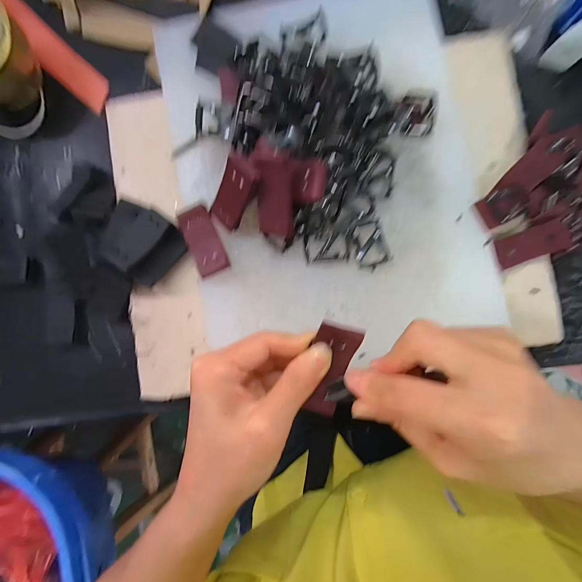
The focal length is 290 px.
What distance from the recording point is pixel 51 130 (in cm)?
31.6

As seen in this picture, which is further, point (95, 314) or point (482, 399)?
point (95, 314)

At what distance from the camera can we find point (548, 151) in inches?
10.03

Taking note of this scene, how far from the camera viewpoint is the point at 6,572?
31.9 centimetres

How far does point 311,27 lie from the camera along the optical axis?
0.256m

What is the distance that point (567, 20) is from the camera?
28.2 cm

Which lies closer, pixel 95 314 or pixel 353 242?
pixel 353 242

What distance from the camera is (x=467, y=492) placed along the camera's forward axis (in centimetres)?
22.8

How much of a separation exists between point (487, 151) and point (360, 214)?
5.49 inches

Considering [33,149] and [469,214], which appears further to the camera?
[33,149]

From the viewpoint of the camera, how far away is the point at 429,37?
25.4 centimetres

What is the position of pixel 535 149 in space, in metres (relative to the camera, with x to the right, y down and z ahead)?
(0.220, -0.127, 0.256)

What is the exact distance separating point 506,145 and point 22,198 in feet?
1.619

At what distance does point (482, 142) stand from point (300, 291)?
0.218m

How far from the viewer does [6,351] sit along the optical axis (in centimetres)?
29.5

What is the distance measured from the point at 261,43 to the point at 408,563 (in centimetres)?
41.6

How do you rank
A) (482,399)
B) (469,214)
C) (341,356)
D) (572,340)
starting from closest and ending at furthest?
(482,399), (341,356), (469,214), (572,340)

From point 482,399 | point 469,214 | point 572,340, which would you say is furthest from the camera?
point 572,340

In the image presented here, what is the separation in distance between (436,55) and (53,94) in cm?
40.1

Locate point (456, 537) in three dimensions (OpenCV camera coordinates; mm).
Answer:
(112, 167, 193)

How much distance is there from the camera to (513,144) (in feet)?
0.880

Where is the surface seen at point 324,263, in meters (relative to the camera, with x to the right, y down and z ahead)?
(0.029, -0.024, 0.250)
